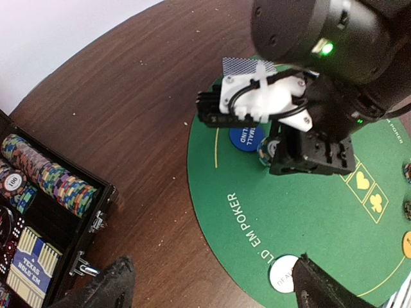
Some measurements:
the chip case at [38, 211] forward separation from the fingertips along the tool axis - 10.1 centimetres
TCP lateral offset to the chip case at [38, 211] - left by 22.9 centimetres
